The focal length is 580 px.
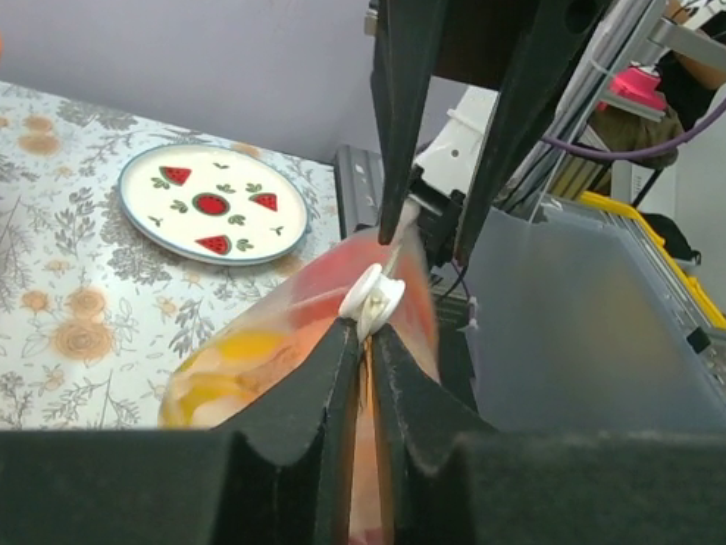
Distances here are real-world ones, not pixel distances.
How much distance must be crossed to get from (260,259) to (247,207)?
95 mm

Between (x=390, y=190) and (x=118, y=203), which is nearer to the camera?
(x=390, y=190)

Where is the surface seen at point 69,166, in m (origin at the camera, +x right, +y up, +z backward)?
(-0.315, 0.114, -0.615)

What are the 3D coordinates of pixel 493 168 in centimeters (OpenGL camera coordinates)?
(3.9, 3.2, -17.4)

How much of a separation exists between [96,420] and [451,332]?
0.364 meters

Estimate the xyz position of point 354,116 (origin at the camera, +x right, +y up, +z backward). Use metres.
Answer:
(-0.011, 0.221, -0.812)

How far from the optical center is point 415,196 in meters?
0.537

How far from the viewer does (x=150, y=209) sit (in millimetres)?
597

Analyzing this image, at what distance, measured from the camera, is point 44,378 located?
43.2 cm

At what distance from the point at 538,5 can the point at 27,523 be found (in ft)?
0.568

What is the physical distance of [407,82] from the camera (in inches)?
6.68

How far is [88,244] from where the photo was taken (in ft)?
1.786

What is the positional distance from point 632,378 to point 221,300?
491mm

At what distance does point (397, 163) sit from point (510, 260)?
644 millimetres

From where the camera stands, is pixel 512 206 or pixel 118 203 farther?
pixel 512 206

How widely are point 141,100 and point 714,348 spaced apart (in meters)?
0.849

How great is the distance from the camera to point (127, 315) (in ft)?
1.640

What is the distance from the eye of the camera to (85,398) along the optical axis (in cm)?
43.2

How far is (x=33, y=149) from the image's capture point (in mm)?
618

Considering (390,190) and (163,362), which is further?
(163,362)

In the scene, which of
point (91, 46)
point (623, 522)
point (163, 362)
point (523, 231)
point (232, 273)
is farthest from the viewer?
point (523, 231)

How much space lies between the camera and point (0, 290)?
475mm

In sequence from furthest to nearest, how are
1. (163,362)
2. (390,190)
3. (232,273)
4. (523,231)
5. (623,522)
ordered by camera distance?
(523,231), (232,273), (163,362), (390,190), (623,522)
